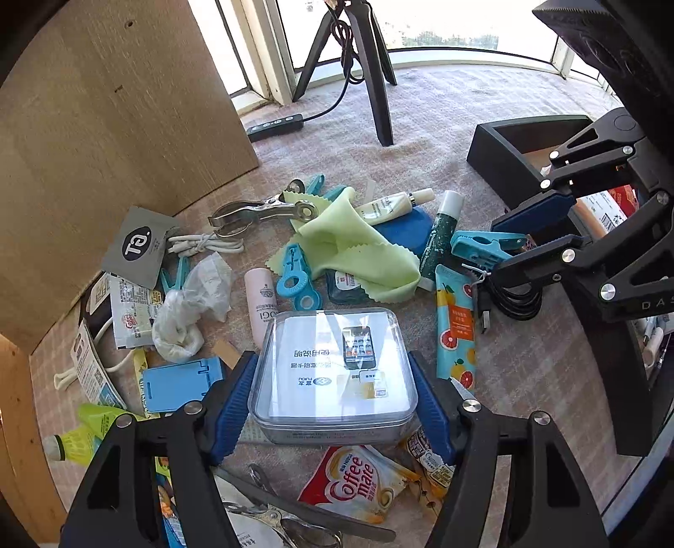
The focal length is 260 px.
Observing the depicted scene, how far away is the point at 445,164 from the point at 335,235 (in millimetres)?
144

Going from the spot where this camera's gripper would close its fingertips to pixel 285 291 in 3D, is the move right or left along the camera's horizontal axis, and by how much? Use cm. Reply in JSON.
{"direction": "left", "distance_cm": 2.8}

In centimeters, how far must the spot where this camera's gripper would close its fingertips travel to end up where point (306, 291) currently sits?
4.3

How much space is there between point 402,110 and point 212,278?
28.2cm

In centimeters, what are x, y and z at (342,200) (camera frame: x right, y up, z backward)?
(0.6, 5.6, -16.2)

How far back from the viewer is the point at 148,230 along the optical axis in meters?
0.193

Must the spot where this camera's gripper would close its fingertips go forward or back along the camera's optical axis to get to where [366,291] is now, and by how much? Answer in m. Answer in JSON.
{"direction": "forward", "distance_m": 0.029}

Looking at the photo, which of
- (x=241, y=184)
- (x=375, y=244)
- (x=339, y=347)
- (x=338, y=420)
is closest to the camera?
(x=338, y=420)

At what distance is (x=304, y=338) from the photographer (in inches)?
4.84

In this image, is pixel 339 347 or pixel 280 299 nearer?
pixel 339 347

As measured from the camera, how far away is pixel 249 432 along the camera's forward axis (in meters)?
0.145

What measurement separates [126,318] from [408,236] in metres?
0.217

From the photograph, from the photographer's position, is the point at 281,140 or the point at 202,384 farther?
the point at 281,140

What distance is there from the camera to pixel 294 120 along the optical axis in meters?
0.244

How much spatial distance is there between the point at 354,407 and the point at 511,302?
137 millimetres

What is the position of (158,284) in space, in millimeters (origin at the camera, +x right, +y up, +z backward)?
(-155, 1, -191)

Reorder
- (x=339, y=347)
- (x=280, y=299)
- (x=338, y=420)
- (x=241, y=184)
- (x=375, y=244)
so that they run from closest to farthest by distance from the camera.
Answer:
(x=338, y=420) < (x=339, y=347) < (x=375, y=244) < (x=280, y=299) < (x=241, y=184)

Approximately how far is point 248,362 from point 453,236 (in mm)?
121

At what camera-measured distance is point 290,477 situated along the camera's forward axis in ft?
0.448

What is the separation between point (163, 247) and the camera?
18.9 cm

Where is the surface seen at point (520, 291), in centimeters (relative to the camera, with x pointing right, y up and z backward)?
(14.4, -0.4, -16.1)

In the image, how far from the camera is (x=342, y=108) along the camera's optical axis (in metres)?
0.267

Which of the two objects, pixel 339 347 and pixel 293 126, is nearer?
pixel 339 347

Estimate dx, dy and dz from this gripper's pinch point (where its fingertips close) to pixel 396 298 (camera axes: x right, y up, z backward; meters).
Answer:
(0.039, 0.028, -0.023)

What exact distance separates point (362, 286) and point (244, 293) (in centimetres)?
9.0

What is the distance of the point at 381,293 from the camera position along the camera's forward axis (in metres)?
0.156

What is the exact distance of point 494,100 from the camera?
0.260 meters
